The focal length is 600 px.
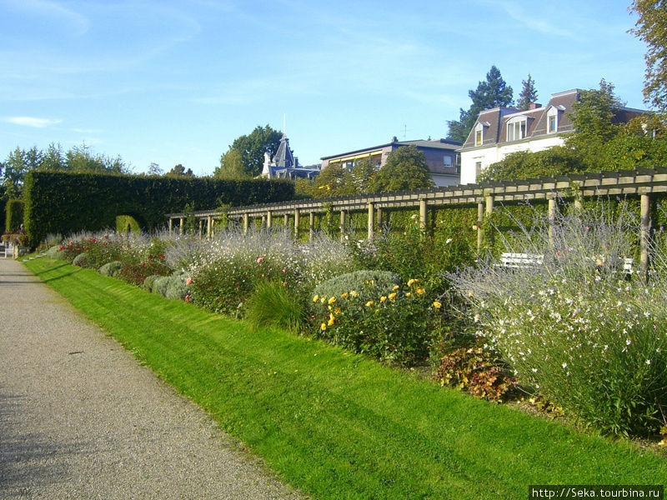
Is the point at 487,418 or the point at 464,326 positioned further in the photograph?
the point at 464,326

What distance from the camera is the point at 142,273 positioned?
15.3 m

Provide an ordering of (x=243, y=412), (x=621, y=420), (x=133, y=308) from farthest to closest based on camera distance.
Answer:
(x=133, y=308) → (x=243, y=412) → (x=621, y=420)

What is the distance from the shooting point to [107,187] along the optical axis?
33219 millimetres

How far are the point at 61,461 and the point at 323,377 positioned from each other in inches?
102

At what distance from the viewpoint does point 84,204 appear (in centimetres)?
3262

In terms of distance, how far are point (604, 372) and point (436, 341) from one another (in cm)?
196

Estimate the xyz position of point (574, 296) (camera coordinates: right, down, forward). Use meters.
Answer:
(1.85, 0.36, 4.60)

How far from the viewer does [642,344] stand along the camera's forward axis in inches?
158

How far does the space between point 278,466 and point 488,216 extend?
7579mm

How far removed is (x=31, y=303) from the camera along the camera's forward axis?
13.4m

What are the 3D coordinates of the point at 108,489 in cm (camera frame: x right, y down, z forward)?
(-141, 150, 376)

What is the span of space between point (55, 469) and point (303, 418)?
1893 mm

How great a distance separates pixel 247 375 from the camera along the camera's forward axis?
650cm

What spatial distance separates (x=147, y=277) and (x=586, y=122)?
30.3 metres

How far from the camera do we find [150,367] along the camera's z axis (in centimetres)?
728

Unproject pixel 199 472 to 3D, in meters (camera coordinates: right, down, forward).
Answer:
(-0.90, 1.50, 4.03)

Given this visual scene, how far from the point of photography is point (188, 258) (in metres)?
13.5

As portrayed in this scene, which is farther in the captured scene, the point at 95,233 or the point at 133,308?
the point at 95,233

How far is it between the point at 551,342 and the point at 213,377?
370cm

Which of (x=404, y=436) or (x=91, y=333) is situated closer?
(x=404, y=436)

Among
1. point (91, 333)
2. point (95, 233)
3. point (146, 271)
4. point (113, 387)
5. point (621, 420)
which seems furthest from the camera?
point (95, 233)

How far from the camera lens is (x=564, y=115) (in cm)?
4169
